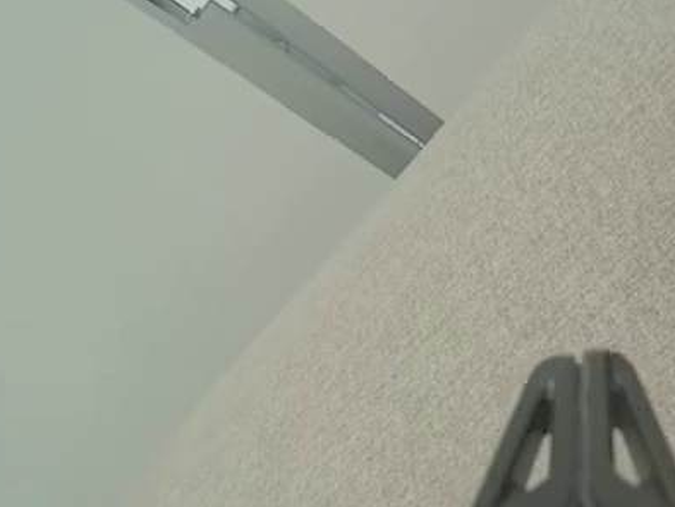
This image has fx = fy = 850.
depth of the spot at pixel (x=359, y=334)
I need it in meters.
about 0.360 meters

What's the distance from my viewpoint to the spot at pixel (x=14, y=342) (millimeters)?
about 916 millimeters

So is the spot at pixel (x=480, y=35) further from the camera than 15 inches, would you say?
yes

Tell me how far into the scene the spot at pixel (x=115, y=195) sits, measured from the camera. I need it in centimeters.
about 82.2 centimeters

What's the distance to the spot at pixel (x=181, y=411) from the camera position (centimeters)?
about 96.9 centimeters

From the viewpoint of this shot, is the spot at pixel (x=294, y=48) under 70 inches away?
yes

